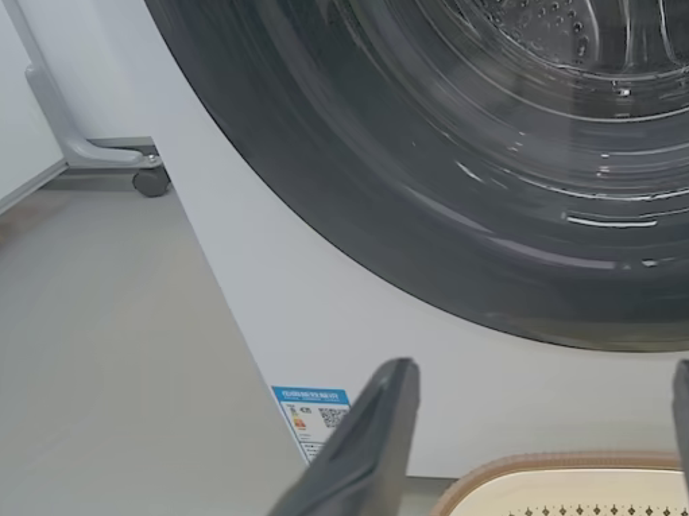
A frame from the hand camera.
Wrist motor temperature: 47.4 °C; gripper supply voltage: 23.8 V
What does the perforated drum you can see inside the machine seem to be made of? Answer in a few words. Shiny metal
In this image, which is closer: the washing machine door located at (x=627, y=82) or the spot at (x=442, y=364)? The washing machine door located at (x=627, y=82)
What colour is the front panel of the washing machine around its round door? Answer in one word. White
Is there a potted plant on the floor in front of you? No, there is no potted plant on the floor.
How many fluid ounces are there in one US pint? There are 16 US fluid ounces in one US pint.
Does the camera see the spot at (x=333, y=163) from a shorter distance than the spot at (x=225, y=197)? Yes
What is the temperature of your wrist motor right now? 47.4 °C
